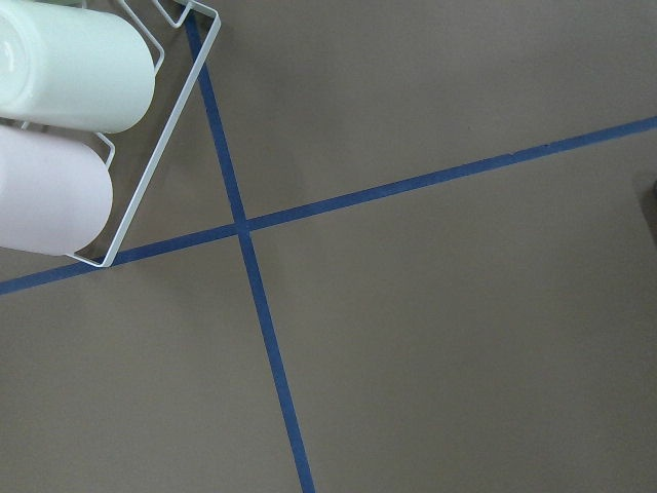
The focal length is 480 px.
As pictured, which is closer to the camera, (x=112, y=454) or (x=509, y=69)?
(x=112, y=454)

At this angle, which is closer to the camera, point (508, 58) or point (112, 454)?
point (112, 454)

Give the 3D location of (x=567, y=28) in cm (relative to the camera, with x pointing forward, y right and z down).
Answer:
(41.0, 20.5, -19.1)

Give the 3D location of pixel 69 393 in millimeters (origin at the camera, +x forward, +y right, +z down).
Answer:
(374, -204, 114)

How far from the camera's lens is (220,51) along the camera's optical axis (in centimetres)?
39.5

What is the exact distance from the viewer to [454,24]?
406mm

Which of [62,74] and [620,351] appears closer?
[62,74]

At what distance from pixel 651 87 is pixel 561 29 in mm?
93

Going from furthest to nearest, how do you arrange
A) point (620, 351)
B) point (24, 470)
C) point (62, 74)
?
point (620, 351), point (24, 470), point (62, 74)

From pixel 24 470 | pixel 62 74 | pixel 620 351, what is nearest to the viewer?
pixel 62 74

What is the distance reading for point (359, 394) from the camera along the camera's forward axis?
1.263ft

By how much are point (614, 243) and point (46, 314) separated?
468mm

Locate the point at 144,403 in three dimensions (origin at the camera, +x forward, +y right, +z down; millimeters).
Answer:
(376, -146, 121)

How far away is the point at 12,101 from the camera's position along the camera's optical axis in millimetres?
235

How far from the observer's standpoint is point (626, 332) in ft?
1.305

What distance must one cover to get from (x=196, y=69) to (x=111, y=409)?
0.281 meters

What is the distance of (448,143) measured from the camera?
1.311ft

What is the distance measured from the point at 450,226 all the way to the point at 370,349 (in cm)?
12.1

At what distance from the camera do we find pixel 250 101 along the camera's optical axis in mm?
394

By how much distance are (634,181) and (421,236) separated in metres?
0.191

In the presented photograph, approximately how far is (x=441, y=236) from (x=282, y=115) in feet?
0.542

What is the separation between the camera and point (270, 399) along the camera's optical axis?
381mm

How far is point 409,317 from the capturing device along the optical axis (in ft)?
1.280
